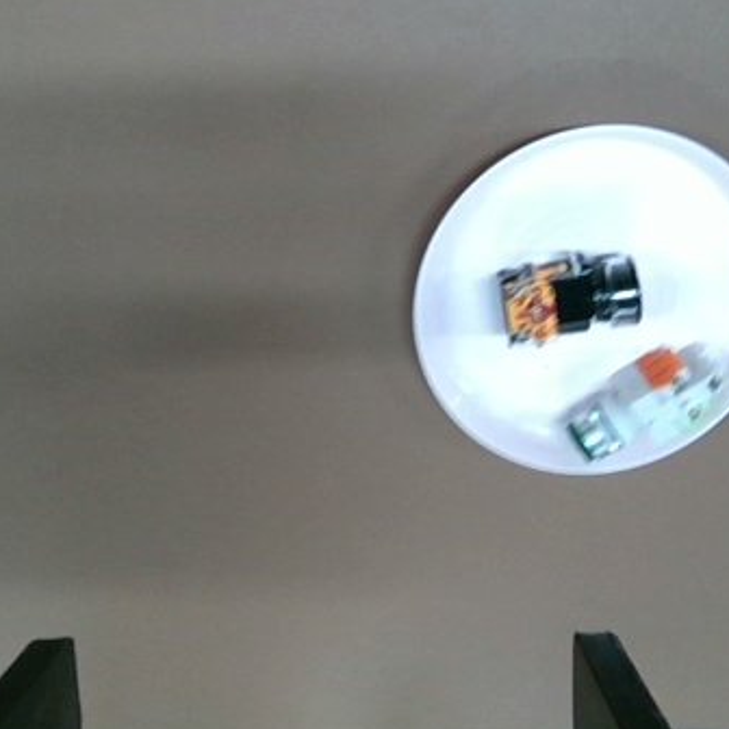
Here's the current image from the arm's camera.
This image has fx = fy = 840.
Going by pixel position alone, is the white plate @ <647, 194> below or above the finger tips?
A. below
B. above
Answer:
B
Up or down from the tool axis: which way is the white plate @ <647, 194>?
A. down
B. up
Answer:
B
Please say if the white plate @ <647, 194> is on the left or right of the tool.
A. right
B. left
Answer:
A
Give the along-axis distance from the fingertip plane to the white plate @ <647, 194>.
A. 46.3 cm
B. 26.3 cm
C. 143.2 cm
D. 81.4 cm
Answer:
B
